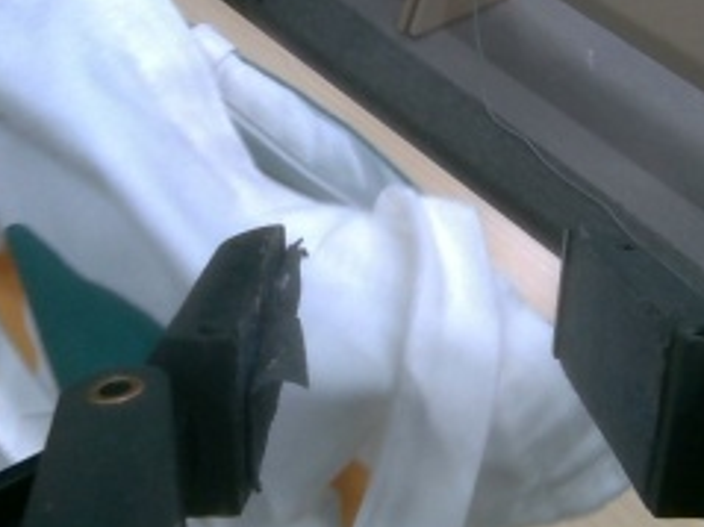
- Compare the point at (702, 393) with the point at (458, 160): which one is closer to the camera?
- the point at (702, 393)
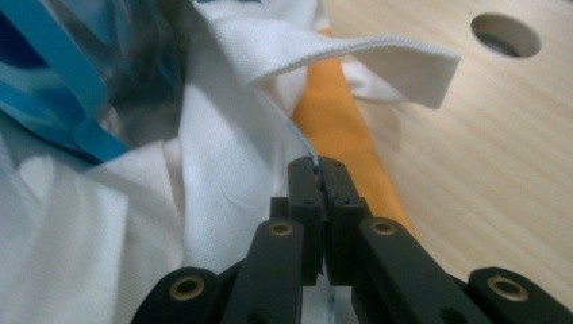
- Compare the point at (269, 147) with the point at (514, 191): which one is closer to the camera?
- the point at (269, 147)
